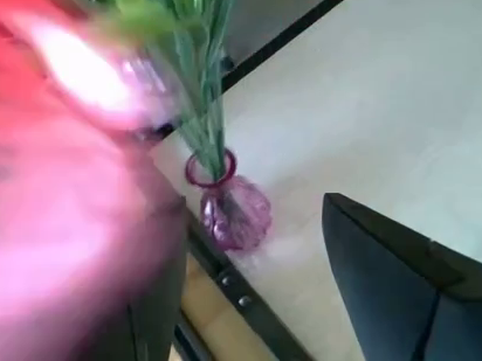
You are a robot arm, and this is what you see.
Prompt: Please report the distance between the fingertips and the pink vase at <240, 234>.
(1) 4.7 cm
(2) 45.3 cm
(3) 10.0 cm
(4) 21.3 cm
Response: (4)

